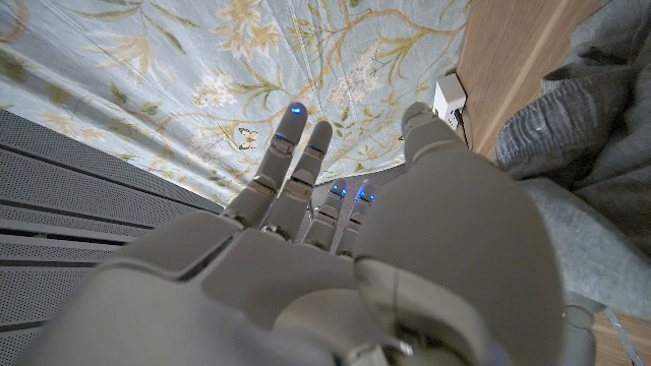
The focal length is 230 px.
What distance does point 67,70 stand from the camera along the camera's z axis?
0.362 meters

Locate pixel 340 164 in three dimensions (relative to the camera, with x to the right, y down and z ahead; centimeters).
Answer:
(3.9, -9.0, 82.3)

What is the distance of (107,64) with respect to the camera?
14.48 inches

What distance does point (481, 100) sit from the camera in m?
0.468

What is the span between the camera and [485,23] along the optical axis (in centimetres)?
38.6

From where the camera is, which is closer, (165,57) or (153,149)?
(165,57)

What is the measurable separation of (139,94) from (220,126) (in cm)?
15.1

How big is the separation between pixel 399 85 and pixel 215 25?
399 mm

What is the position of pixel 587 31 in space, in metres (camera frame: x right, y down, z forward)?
(0.255, -0.146, 0.224)

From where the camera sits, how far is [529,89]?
0.334 metres

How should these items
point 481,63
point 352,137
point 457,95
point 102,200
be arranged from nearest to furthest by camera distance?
1. point 481,63
2. point 457,95
3. point 352,137
4. point 102,200

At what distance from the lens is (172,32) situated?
348 millimetres

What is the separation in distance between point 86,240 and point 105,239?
0.203ft

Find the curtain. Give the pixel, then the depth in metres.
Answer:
[183,61], 0.389 metres

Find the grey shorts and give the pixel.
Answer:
(580,153)

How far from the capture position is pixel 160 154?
572mm

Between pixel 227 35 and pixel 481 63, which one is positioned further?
pixel 481 63

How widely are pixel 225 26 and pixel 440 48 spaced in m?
0.423

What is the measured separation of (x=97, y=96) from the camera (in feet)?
1.335
